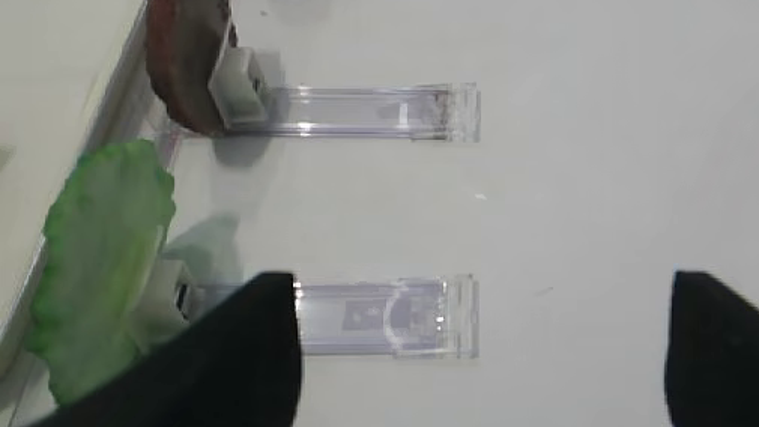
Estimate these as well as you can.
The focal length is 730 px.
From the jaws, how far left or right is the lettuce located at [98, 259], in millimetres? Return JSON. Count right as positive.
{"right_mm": -142}
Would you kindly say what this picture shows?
A gripper's dark fingers are held over a white surface with two clear plastic strips, a green leaf-like piece and a reddish-brown piece.
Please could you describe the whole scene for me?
Two clear plastic strips lie on a white surface, each with a small white block near its left end. A reddish-brown piece stands by the upper block and a green, wavy-edged piece by the lower one. Two dark gripper fingers reach in from the bottom of the view.
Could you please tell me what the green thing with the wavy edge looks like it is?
It looks like a piece of lettuce or a similar leaf, possibly a toy one.
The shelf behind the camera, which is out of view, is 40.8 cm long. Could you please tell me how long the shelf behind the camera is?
It is 40.8 cm long.
